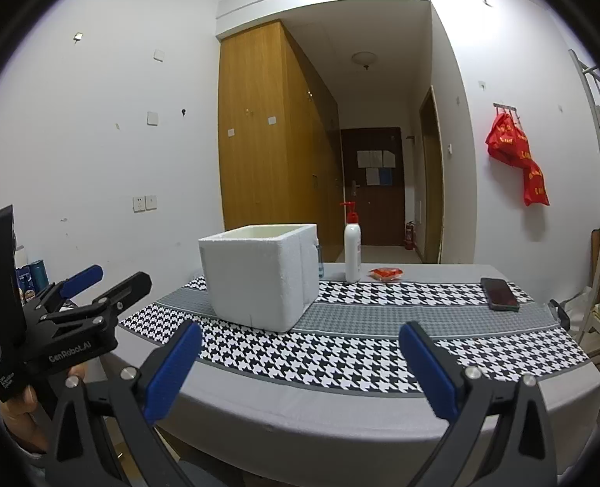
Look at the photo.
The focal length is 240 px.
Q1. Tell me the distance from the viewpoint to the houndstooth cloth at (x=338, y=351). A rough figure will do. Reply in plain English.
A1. Looks like 33 cm.

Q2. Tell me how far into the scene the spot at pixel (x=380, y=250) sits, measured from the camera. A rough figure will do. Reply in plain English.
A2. 369 cm or so.

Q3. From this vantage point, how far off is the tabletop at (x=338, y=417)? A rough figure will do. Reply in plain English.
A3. Roughly 20 cm from the viewpoint.

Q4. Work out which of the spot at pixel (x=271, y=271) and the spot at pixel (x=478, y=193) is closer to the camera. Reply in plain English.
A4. The spot at pixel (x=271, y=271), it seems.

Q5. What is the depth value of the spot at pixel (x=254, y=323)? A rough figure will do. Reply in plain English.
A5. I'd estimate 40 cm.

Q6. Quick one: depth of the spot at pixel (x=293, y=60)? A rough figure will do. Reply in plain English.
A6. The spot at pixel (x=293, y=60) sits about 166 cm away.

